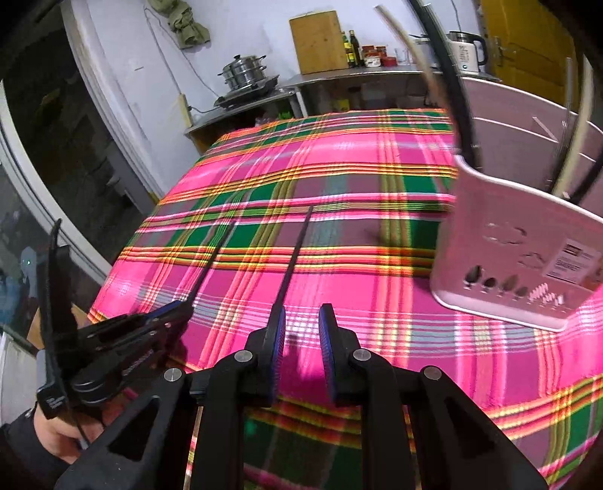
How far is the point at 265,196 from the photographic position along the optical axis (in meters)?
0.299

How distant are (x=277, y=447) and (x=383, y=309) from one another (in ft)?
0.415

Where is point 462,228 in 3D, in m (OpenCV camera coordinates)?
(0.086, -0.013, 0.101)

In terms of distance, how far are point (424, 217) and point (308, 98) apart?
4.150ft

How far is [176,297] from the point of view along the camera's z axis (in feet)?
0.774

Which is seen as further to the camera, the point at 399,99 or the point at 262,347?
the point at 399,99

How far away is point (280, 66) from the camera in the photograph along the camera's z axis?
3.892ft

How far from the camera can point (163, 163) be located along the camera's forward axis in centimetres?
111.5

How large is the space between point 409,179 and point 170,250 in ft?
1.086

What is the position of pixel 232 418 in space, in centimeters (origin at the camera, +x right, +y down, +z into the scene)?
(-1.8, 4.5, 5.0)

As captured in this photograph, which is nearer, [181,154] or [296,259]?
[296,259]

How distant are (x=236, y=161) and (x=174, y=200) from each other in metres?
0.149

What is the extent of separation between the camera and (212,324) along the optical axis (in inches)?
7.79

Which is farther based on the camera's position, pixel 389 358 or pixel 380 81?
pixel 380 81

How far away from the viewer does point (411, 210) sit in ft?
0.705

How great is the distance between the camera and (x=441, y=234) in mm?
184

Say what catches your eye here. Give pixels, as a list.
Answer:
- pink utensil basket [528,241]

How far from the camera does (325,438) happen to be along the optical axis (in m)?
0.113
